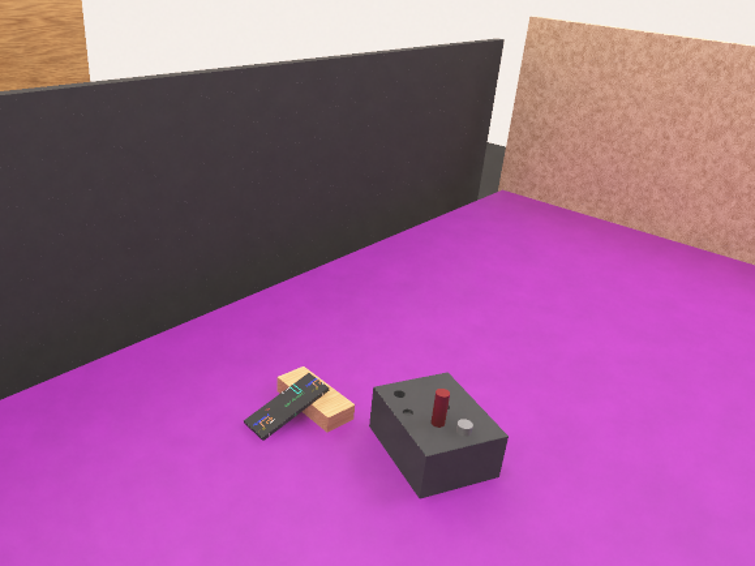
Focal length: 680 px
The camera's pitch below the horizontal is 26 deg.
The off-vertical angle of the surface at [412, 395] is 89 deg.
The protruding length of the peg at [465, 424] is 1 centimeter.
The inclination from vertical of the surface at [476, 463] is 0 deg.
